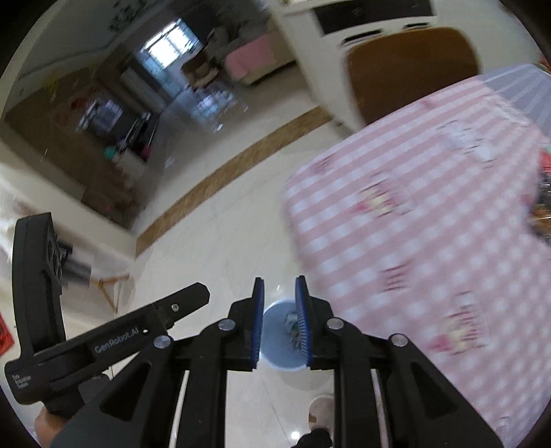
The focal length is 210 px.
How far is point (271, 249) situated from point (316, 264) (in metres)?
0.88

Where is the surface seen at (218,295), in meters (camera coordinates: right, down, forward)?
(-0.319, 0.350, 1.086)

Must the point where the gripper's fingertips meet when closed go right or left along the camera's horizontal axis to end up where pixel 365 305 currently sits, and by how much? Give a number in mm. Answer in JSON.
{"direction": "right", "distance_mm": 70}

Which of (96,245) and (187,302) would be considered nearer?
(187,302)

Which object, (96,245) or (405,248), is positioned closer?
(405,248)

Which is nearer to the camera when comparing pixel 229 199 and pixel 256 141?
pixel 229 199

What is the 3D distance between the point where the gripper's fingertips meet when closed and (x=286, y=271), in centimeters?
86.2

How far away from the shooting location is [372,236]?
17.3 cm

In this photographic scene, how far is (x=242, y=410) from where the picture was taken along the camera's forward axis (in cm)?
73.8

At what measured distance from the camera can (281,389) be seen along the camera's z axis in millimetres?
729

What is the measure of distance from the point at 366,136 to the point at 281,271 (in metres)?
0.83

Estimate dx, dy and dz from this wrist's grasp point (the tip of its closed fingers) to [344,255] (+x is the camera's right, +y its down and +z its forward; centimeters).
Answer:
(5.8, -1.5, 4.9)

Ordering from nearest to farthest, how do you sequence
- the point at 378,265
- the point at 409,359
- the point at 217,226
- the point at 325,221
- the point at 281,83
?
the point at 409,359 < the point at 378,265 < the point at 325,221 < the point at 217,226 < the point at 281,83

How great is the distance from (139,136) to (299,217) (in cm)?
417.1

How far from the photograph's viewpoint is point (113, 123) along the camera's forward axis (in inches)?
109.65

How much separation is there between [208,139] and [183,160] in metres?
0.35

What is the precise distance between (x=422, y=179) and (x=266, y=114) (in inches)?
72.35

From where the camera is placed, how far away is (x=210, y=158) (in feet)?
5.74

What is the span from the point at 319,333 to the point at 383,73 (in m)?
0.34

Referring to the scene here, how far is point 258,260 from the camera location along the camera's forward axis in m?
1.07

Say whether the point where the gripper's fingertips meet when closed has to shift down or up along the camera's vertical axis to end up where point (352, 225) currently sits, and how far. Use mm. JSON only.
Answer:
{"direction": "up", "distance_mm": 42}

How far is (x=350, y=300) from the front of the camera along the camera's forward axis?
0.523 feet

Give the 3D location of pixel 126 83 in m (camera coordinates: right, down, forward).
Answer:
(-3.874, -3.815, 3.400)

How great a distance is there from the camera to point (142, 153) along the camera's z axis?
286.3 centimetres

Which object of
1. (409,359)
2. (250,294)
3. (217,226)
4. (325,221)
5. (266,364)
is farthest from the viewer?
(217,226)

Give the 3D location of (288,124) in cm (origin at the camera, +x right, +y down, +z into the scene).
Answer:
(8.8, -80.7, 147.1)

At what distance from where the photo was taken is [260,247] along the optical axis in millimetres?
1095
